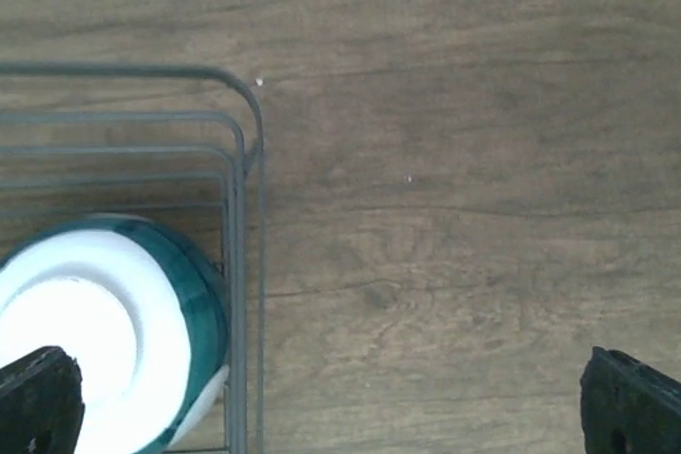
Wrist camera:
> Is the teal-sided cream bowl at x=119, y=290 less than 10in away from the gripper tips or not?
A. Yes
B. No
A. Yes
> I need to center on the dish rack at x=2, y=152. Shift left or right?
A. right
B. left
B. left
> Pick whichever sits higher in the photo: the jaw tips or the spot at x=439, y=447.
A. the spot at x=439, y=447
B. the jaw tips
B. the jaw tips
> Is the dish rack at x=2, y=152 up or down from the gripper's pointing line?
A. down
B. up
A. down
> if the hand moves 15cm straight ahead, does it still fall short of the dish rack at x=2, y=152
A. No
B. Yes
B. Yes
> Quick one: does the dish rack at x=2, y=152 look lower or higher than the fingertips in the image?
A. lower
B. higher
B. higher
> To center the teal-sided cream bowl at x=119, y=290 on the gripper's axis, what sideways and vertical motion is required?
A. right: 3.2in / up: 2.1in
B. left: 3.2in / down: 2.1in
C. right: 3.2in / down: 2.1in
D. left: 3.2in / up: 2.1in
B. left: 3.2in / down: 2.1in
